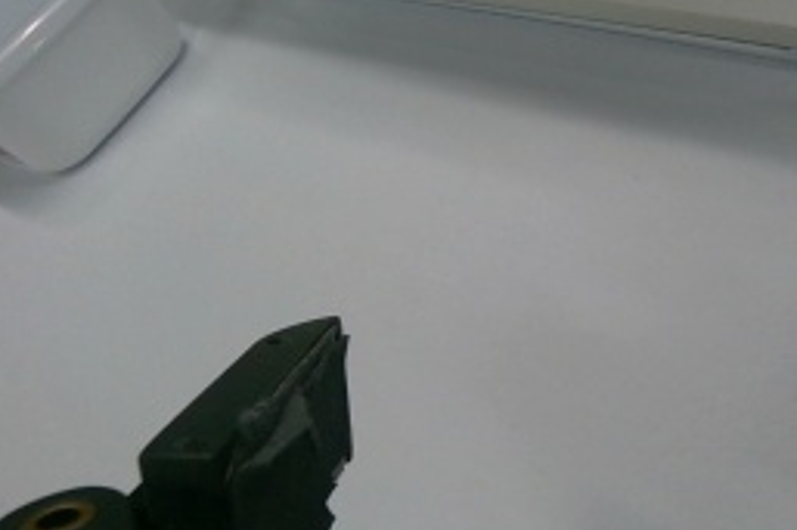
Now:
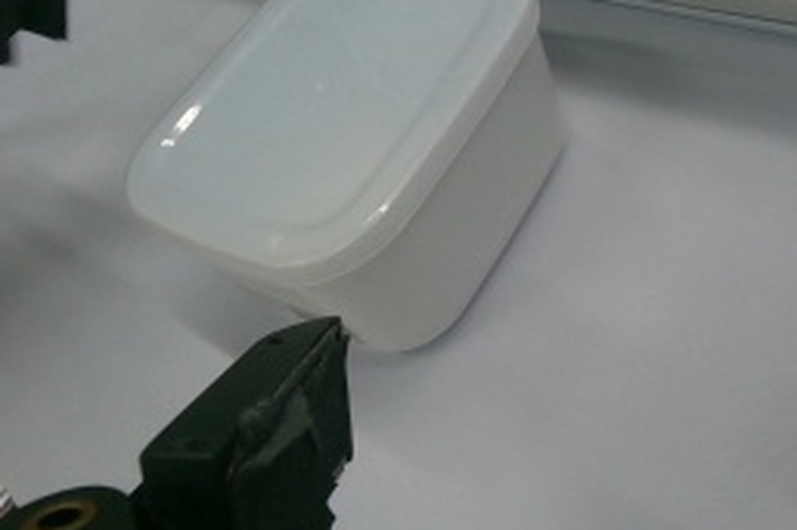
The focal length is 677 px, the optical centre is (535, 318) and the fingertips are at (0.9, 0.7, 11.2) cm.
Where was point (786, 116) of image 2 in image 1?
[736, 128]
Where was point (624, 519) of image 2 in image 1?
[611, 521]
